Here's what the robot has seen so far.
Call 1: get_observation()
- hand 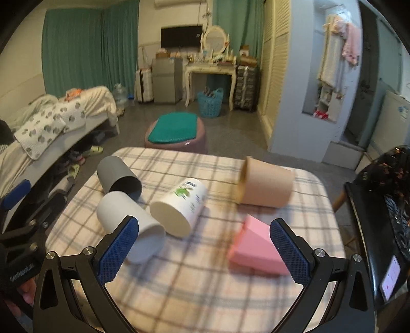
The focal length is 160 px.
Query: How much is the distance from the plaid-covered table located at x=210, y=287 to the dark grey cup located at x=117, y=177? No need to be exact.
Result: Approximately 226 mm.
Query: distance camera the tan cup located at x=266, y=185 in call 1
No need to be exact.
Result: Somewhere near 237 mm.
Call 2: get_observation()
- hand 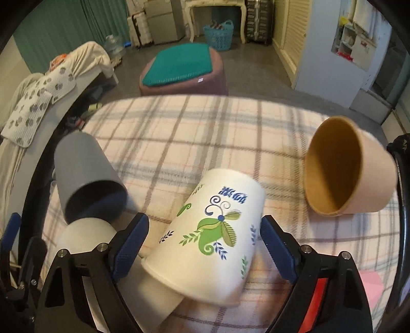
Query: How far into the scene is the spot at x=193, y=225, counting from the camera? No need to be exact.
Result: Roughly 83 mm.
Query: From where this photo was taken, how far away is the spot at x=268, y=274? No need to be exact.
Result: Maybe 113 mm.
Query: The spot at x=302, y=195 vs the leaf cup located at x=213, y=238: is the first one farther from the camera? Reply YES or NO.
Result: YES
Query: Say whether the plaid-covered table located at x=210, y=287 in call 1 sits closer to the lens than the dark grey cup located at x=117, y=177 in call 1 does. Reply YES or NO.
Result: YES
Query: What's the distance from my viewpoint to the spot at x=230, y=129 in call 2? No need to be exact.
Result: Somewhere near 186 mm.
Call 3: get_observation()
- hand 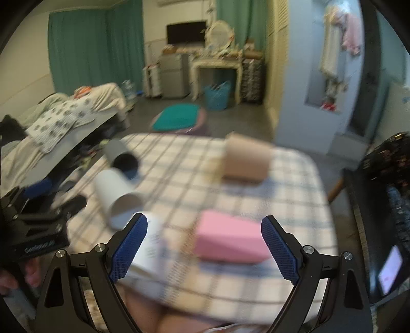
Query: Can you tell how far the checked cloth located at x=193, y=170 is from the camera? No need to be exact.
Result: It's 346 mm away.
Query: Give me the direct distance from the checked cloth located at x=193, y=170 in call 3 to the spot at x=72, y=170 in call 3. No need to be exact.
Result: Close to 1464 mm.
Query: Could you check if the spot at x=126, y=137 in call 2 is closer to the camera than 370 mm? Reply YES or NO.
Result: YES
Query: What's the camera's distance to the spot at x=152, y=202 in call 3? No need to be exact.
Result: 282 mm from the camera.
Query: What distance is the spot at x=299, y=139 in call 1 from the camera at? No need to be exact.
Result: Roughly 1216 mm from the viewpoint.
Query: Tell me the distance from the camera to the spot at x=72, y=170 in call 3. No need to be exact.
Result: 1121 mm, roughly.
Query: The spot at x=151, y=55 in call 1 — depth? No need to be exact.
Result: Close to 2217 mm.
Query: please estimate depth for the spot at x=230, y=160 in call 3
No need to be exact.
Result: Close to 274 mm.
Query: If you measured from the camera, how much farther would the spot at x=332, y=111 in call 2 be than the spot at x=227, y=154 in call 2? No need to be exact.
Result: Close to 709 mm.
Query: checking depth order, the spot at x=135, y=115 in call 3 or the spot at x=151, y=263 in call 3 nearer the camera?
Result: The spot at x=151, y=263 in call 3 is the nearer one.
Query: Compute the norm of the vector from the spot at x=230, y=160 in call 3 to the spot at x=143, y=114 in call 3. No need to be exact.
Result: I'd say 2163 mm.
